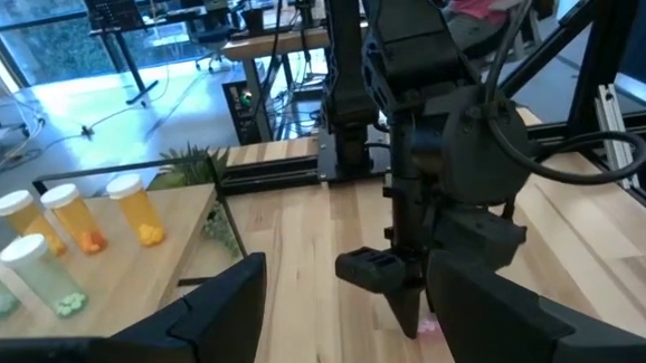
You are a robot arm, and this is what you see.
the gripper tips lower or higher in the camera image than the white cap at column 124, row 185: lower
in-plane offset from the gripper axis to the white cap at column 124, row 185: 15.9cm to the left, then 2.7cm down
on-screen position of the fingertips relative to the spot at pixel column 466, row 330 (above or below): above
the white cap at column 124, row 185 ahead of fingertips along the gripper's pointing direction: 17.3cm
